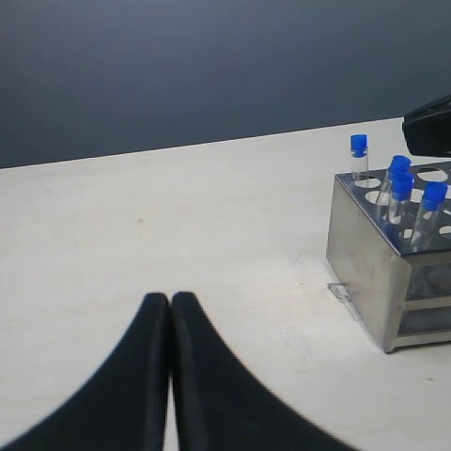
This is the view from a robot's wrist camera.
the rack seen at (363, 255) offset from gripper (L/R)	15 cm right
TCP to the rack seen at (363, 255) along tool axis	22 cm
